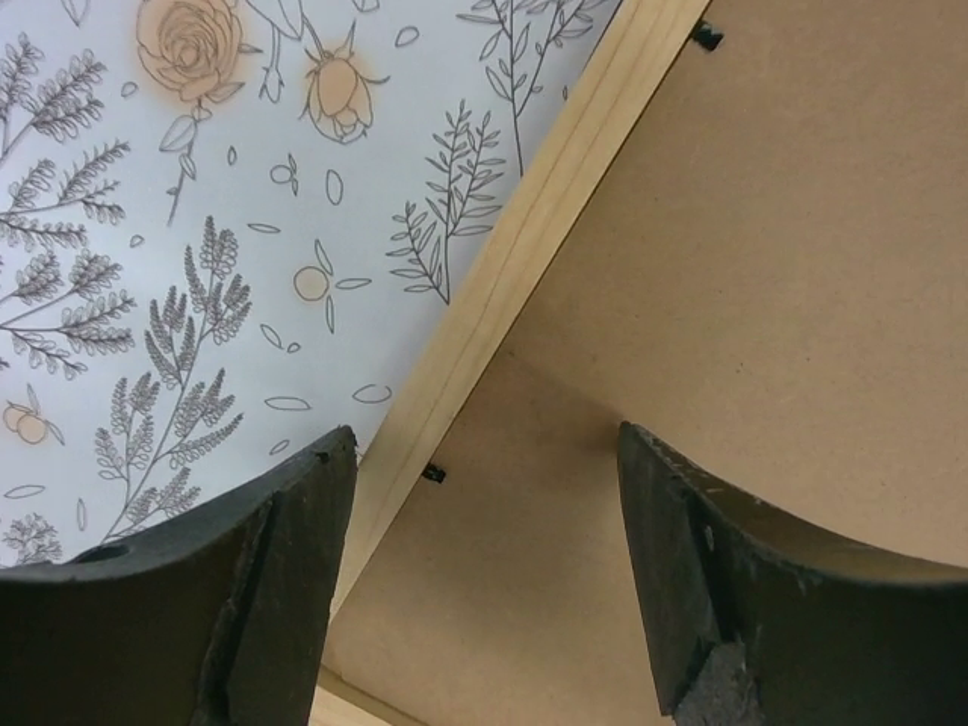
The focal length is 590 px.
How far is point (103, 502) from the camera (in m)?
0.179
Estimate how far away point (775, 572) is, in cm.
6.7
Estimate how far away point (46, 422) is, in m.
0.173
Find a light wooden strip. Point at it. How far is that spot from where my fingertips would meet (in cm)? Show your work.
Where the fingertips would meet: at (485, 443), depth ≈ 14.9 cm
Light wooden strip: at (646, 34), depth ≈ 12.4 cm
Ahead = object depth − fingertip depth = 12.4 − 14.9 = -2.5 cm
Right of the fingertips ≈ 3.4 cm
Down from the fingertips ≈ -8.9 cm
Distance = √(ahead² + right² + down²) = √((-2.5)² + 3.4² + (-8.9)²) = 9.8 cm
